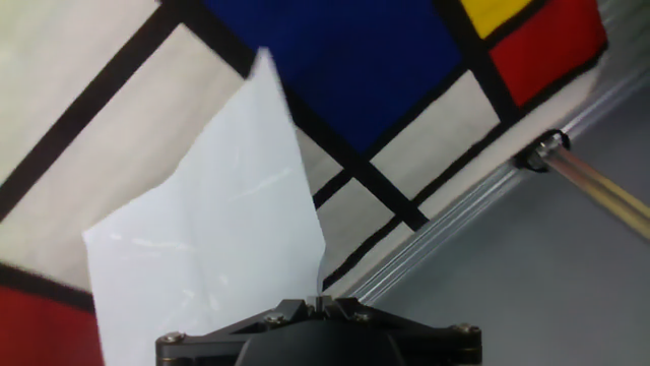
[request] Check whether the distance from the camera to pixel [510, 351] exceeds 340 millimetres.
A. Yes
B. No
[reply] A.
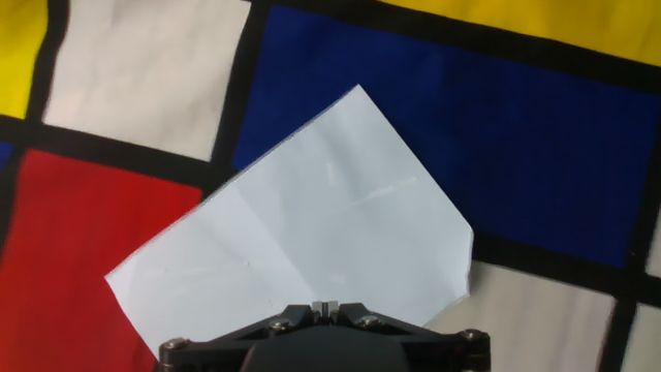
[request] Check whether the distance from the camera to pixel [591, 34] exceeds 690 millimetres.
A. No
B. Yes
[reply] A.
